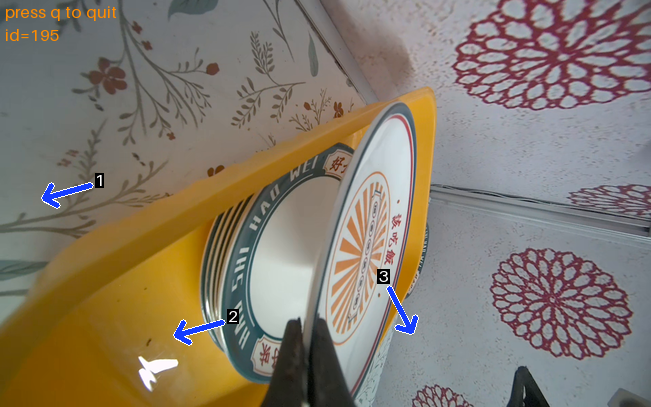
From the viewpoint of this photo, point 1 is 9.9 cm away.
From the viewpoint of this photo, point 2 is 15.2 cm away.
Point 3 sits 64.6 cm from the camera.
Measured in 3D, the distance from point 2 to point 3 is 67.8 cm.
